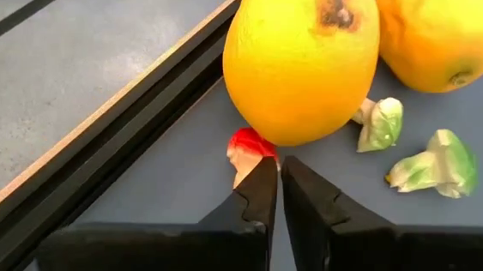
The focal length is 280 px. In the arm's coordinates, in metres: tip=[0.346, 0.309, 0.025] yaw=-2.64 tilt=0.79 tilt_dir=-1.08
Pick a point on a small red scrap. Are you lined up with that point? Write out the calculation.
Small red scrap: at (249, 144)
Going straight down, the gripper lands at: (275, 184)
Offset right in the image ≈ -0.012 m
Offset up in the image ≈ 0.015 m
Image right, in the arm's axes = (cos(yaw), sin(yaw)) = (cos(-2.64), sin(-2.64)) = (-0.877, -0.481)
Image up, in the arm's axes = (-sin(yaw), cos(yaw)) = (0.481, -0.877)
Move = offset right × image right + offset up × image up = -0.012 × (-0.877, -0.481) + 0.015 × (0.481, -0.877) = (0.018, -0.007) m
New position = tip + move = (0.346, 0.309) + (0.018, -0.007) = (0.364, 0.302) m
Distance to move = √(0.018² + (-0.007)²) = 0.019 m
Lined up (within 0.02 m)? 0.019 < 0.02, so yes
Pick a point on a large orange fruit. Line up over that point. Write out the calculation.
Large orange fruit: at (300, 48)
Going straight down, the gripper lands at: (275, 184)
Offset right in the image ≈ 0.006 m
Offset up in the image ≈ 0.033 m
Image right, in the arm's axes = (cos(yaw), sin(yaw)) = (cos(-2.64), sin(-2.64)) = (-0.877, -0.481)
Image up, in the arm's axes = (-sin(yaw), cos(yaw)) = (0.481, -0.877)
Move = offset right × image right + offset up × image up = 0.006 × (-0.877, -0.481) + 0.033 × (0.481, -0.877) = (0.011, -0.032) m
New position = tip + move = (0.346, 0.309) + (0.011, -0.032) = (0.357, 0.277) m
Distance to move = √(0.011² + (-0.032)²) = 0.034 m
Lined up before the move (within 0.02 m)? 0.034 ≥ 0.02, so no
